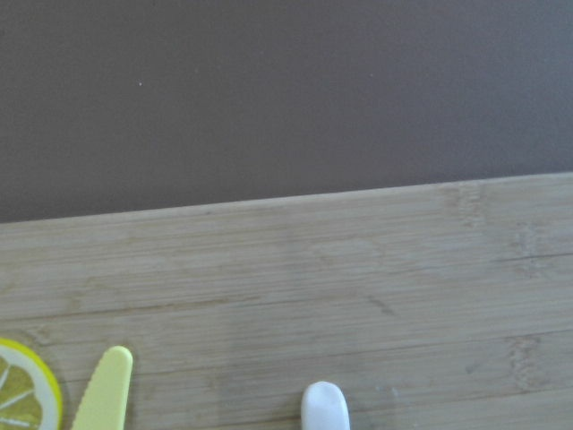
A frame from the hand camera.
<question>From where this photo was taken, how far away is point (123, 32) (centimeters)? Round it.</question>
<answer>19 cm</answer>
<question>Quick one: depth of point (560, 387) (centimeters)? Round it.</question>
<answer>17 cm</answer>
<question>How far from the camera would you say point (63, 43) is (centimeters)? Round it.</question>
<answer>18 cm</answer>
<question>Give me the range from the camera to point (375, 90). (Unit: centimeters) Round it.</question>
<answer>19 cm</answer>
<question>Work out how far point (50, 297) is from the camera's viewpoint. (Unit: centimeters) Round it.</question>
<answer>16 cm</answer>
